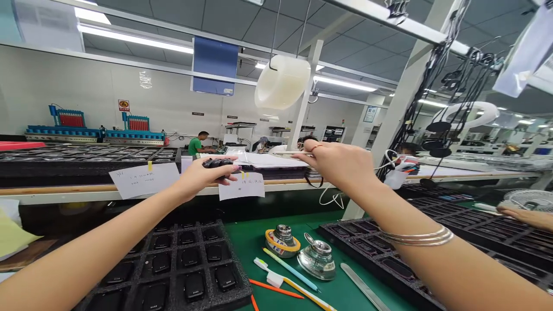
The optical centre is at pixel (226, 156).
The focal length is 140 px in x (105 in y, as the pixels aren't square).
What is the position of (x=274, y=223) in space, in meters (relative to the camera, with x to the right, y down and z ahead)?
(0.195, 0.357, 0.559)

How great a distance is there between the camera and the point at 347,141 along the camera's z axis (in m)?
4.25

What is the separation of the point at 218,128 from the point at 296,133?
2687 millimetres

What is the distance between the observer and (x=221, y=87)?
2.358 ft

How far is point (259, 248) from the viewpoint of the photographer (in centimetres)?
43.7

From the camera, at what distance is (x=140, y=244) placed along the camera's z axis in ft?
1.21

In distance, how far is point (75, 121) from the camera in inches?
92.47

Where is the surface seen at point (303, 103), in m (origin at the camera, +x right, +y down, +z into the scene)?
(0.457, -0.422, 0.812)

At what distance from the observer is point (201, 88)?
2.309 feet

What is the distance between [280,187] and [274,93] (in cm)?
37.5

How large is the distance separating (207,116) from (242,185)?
126.87 inches

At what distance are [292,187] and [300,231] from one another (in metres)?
0.23

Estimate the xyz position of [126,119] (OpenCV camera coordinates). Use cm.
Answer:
(-199.0, -102.4, 278.7)

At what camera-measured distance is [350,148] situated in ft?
0.71

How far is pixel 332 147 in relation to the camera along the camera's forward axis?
0.735 ft

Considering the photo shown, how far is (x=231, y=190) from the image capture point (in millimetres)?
396

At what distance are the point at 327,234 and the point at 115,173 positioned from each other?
2.285 feet
